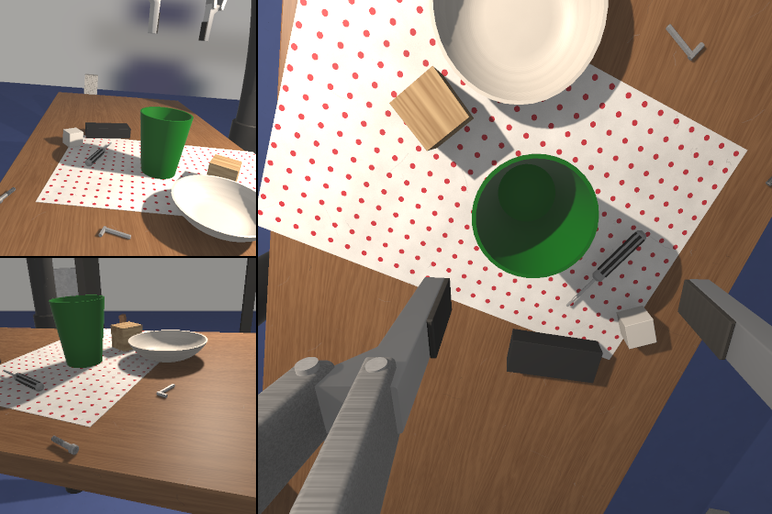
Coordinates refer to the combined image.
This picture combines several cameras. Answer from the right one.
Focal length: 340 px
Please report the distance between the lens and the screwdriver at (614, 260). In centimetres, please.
36.0 cm.
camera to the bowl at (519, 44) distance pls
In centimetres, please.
29.6 cm.
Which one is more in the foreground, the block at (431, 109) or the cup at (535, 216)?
The block.
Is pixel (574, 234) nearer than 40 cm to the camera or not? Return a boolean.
True
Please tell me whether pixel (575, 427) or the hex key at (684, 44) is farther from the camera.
Pixel (575, 427).
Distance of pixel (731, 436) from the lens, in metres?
1.414 m.
